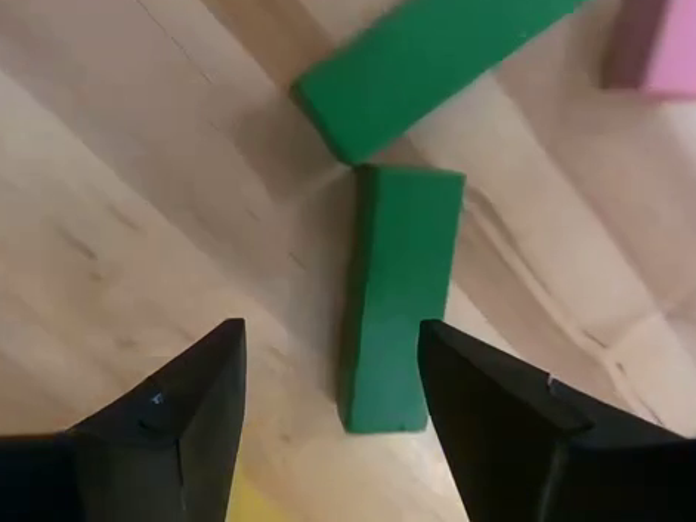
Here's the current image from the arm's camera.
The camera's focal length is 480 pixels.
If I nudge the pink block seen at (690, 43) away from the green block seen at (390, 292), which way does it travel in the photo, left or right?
right
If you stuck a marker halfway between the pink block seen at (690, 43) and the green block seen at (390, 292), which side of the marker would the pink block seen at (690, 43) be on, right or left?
right
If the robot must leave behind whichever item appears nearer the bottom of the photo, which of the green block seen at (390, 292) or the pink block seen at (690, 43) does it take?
the pink block
